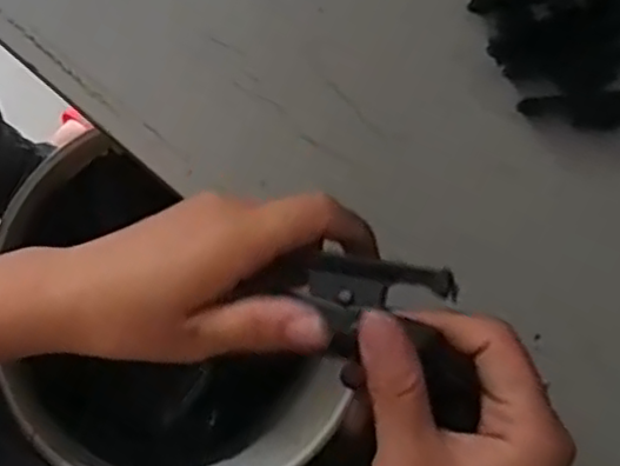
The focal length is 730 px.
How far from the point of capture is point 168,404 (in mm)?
612

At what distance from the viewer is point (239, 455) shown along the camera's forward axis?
2.123ft

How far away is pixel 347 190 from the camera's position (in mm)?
391

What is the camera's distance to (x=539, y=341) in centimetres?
41.3

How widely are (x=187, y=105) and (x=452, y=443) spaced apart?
7.77 inches

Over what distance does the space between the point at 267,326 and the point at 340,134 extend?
149 mm

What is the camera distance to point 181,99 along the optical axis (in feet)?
1.235

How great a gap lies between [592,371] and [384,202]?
13.2cm

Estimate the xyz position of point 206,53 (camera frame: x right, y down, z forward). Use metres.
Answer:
(-0.055, -0.096, 0.382)

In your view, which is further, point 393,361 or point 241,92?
point 241,92

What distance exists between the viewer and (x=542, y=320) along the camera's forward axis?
41.1 cm

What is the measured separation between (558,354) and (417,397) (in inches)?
6.19

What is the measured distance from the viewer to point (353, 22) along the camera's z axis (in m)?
0.398

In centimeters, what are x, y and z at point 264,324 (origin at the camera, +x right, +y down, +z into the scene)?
(-1.8, 3.2, 27.6)

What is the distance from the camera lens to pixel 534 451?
28.5 centimetres

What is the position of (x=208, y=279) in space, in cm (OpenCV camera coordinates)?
(-4.0, 1.8, 28.6)

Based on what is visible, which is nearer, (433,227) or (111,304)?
(111,304)

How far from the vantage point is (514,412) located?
0.287m

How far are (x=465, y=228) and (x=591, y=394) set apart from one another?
0.340 ft

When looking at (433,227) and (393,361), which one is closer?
(393,361)

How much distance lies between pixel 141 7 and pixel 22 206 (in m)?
0.241
